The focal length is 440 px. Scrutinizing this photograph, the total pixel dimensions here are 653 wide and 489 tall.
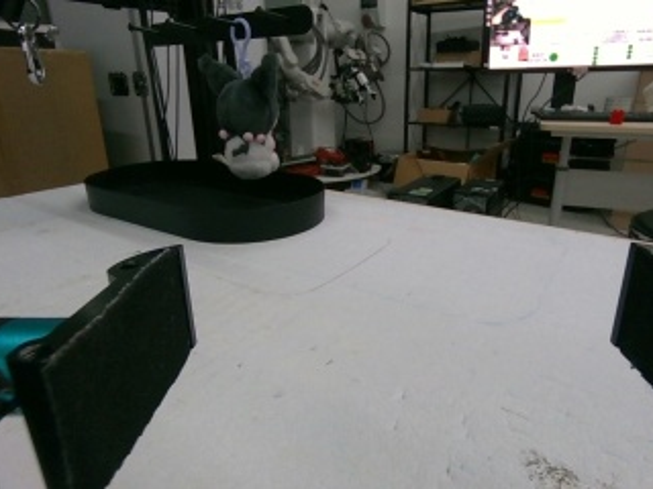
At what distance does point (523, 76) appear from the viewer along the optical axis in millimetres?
2880

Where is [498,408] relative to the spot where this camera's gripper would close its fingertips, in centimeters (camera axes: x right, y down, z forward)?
(6.0, 6.4, 7.8)

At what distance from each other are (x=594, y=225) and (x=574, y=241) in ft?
7.54

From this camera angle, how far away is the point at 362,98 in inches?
125.36

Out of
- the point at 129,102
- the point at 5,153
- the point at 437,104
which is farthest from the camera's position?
the point at 437,104

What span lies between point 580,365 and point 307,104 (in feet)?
10.41

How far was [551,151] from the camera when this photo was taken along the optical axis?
2558 millimetres

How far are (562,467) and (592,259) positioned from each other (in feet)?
0.73

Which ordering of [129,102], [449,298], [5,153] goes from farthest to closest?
[129,102]
[5,153]
[449,298]

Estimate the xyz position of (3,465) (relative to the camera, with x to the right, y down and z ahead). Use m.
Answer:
(-0.123, 0.085, 0.177)

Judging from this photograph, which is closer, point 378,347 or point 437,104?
point 378,347

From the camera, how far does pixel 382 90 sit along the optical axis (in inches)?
133.92

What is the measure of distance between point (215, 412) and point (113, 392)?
138 mm

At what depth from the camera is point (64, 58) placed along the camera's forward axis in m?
2.01

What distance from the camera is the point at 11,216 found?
1.618ft

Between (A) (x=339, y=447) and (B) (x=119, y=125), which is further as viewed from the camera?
(B) (x=119, y=125)

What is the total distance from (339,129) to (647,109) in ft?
8.18

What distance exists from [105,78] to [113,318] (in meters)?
2.74

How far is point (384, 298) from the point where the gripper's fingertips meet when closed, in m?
0.18

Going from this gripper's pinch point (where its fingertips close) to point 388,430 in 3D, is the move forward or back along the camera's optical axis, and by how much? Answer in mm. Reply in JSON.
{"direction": "forward", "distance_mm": 70}

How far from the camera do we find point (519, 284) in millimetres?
299

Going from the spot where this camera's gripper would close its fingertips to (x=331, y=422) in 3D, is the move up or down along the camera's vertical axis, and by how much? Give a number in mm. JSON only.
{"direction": "down", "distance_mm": 67}

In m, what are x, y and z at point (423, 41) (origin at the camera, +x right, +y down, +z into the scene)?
(0.700, -1.459, 3.135)

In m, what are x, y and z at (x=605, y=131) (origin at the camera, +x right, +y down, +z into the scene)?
(0.792, -0.322, 1.204)

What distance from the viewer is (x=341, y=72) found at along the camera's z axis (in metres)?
3.14

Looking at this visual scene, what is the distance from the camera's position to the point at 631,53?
1.40 m

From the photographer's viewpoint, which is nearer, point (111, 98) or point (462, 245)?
point (462, 245)
